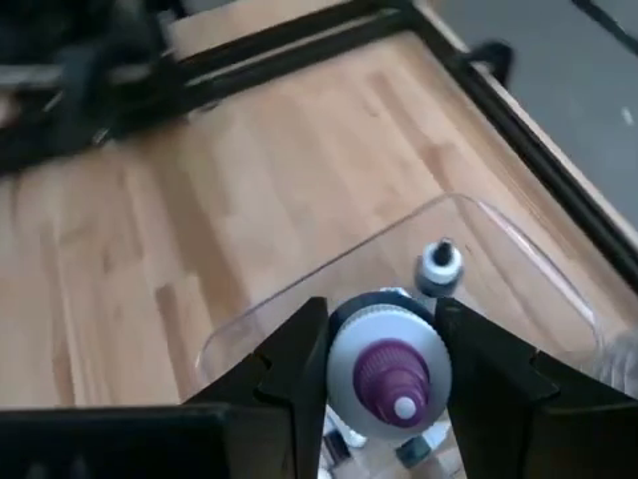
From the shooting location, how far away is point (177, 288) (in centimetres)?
43.0

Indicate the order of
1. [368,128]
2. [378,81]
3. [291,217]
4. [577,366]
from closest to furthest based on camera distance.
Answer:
[577,366]
[291,217]
[368,128]
[378,81]

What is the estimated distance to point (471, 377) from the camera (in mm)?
77

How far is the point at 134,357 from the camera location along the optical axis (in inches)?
15.79

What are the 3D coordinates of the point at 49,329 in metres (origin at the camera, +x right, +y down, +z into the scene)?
(-0.258, 0.086, 0.426)

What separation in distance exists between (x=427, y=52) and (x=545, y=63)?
1.472m

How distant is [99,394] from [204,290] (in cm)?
12.6

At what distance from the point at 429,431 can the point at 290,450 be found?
300 millimetres

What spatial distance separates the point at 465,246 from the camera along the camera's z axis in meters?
0.411

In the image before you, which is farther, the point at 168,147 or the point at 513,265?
the point at 168,147

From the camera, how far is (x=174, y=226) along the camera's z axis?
46.5 cm

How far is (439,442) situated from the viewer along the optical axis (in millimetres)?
321

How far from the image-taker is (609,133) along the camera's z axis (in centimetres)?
149.4

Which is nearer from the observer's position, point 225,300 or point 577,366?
point 577,366

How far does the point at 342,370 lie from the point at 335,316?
0.014 m

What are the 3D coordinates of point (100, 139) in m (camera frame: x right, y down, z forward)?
(-0.264, -0.122, 0.533)

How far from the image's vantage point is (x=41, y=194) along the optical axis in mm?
508

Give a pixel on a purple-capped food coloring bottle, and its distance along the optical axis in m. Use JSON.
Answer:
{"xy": [387, 369], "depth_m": 0.081}
